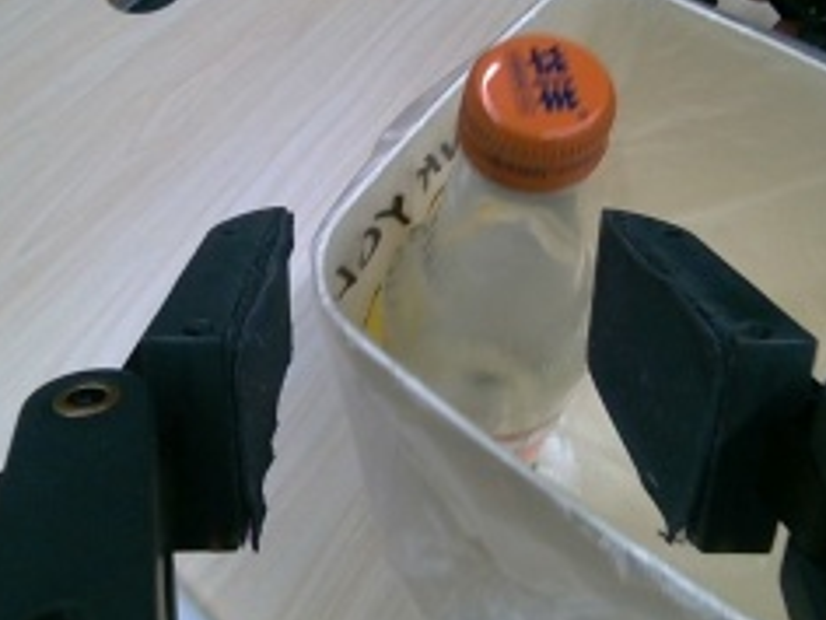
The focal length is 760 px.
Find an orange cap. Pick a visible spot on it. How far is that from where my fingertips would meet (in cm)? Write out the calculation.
Where the fingertips would meet: pixel (450, 278), depth ≈ 11.2 cm
Orange cap: pixel (537, 103), depth ≈ 13.4 cm
Ahead = object depth - fingertip depth = 13.4 - 11.2 = 2.2 cm
Right of the fingertips ≈ 1.8 cm
Down from the fingertips ≈ -3.0 cm
Straight-line distance = √(ahead² + right² + down²) = √(2.2² + 1.8² + (-3.0)²) = 4.1 cm
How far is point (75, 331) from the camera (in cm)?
34.5
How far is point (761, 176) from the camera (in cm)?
26.3
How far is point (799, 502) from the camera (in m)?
0.074
